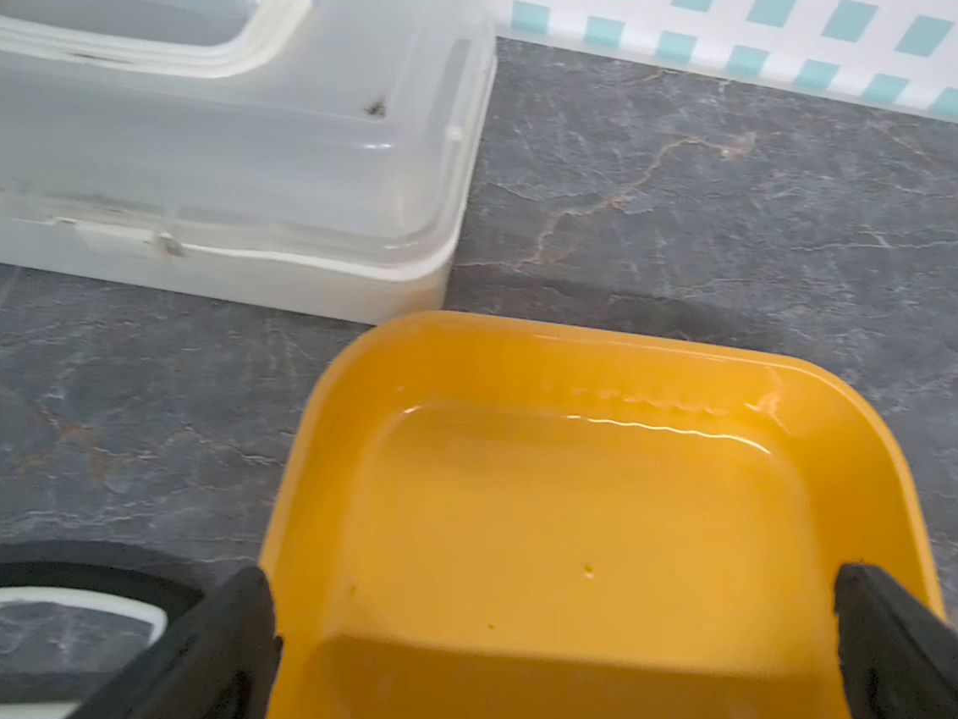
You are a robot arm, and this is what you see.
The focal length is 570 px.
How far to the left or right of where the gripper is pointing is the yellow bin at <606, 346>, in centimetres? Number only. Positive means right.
+2.7
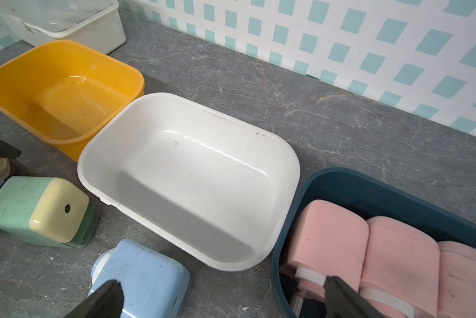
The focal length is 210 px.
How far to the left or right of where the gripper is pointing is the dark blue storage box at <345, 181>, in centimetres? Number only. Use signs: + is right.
+14.3
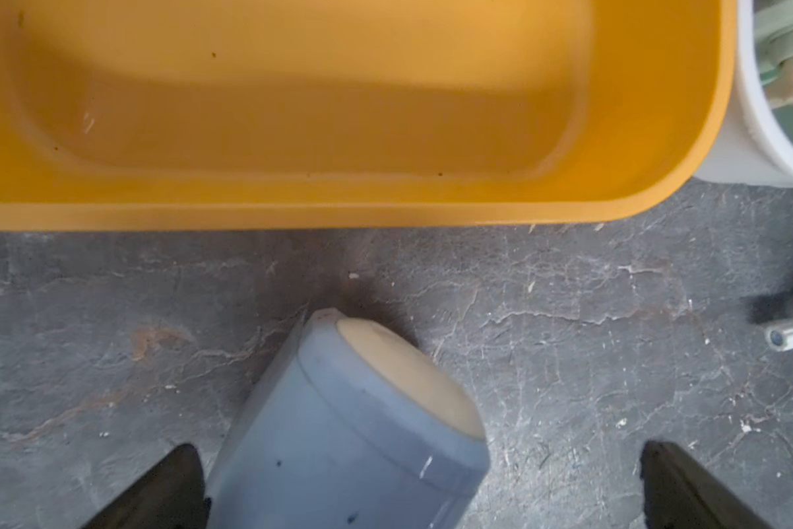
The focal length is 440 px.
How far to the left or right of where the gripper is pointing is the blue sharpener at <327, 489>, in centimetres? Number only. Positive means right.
-1.8
